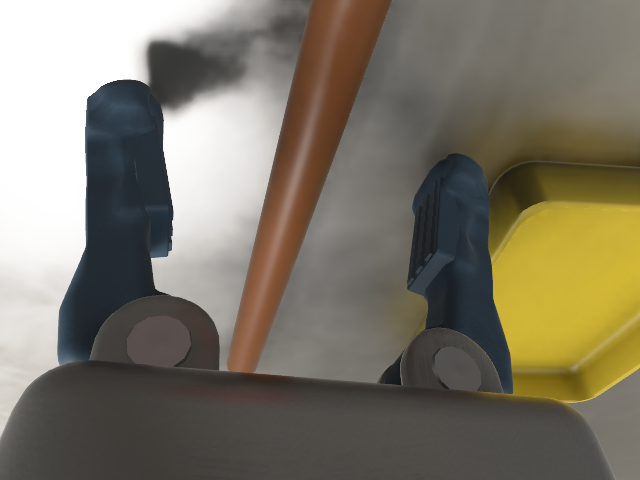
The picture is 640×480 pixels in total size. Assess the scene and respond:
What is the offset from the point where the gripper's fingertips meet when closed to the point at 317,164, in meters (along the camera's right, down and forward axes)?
(0.005, 0.005, -0.009)

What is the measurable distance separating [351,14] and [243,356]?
15.5cm

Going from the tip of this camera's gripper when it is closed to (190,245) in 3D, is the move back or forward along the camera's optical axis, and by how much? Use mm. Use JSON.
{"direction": "forward", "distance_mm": 41}

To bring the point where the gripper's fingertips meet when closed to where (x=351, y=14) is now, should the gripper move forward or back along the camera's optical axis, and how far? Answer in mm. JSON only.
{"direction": "back", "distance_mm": 38}

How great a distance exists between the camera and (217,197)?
0.472ft

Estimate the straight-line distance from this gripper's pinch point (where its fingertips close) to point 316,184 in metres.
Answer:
0.011

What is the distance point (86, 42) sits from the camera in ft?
0.342

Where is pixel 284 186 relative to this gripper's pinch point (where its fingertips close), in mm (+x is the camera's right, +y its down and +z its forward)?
(-5, 10, -3)

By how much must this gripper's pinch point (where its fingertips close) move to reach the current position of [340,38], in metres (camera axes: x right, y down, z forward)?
(0.009, -0.016, -0.034)

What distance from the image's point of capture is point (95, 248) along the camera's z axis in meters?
0.073

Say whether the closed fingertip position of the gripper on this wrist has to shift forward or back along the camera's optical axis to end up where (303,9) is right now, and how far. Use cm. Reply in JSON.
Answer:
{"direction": "back", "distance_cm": 2.0}

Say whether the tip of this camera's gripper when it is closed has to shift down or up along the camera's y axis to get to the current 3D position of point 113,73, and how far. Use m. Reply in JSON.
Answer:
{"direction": "up", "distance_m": 0.018}

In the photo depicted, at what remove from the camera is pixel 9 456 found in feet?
0.127

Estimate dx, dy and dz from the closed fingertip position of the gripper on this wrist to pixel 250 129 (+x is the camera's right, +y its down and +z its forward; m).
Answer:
(-0.015, -0.007, 0.004)

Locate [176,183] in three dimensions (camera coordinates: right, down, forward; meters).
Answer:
(-0.047, -0.018, 0.139)

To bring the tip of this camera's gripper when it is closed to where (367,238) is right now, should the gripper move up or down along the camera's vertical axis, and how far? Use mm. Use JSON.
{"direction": "down", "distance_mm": 24}

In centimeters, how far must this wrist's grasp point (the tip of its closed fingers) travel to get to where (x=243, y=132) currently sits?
1.9

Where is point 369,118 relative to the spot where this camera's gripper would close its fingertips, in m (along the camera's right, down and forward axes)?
(0.019, -0.010, 0.003)
